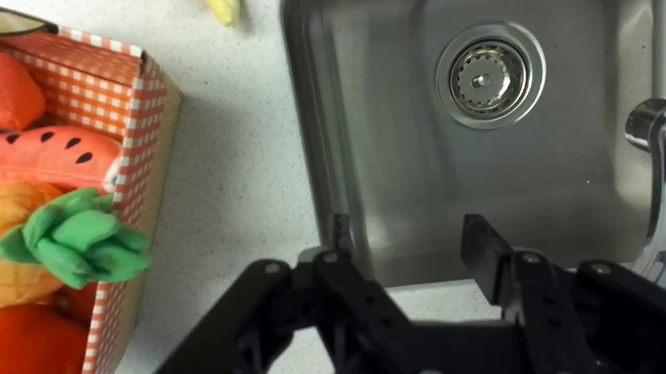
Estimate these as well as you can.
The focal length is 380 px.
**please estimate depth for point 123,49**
Approximately 198 mm.

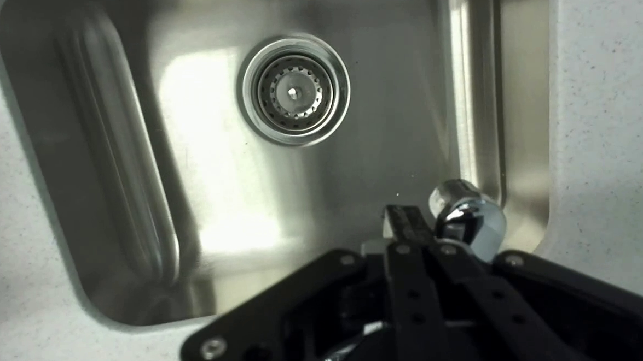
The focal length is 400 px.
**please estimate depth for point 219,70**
Approximately 430 mm.

